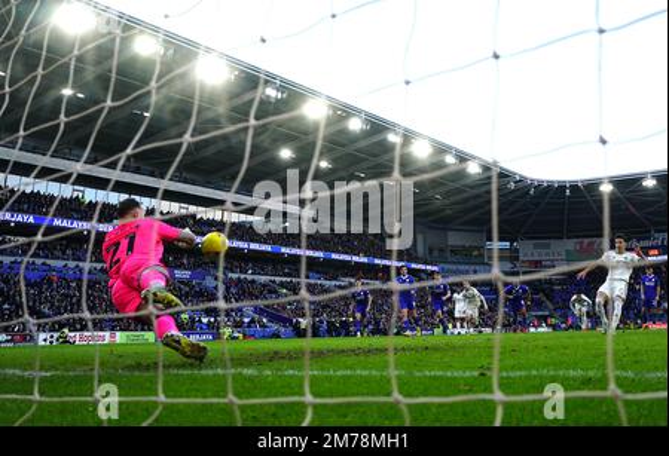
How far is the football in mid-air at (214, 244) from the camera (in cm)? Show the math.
Endpoints: (200, 243), (228, 243)
Actual span ≈ 25.2 cm
Span in the image = 228 - 200 = 28 px
Focal length ≈ 580 px
Depth = focal length · actual span / span in the image = 580 · 25.2 / 28 = 522.0 cm
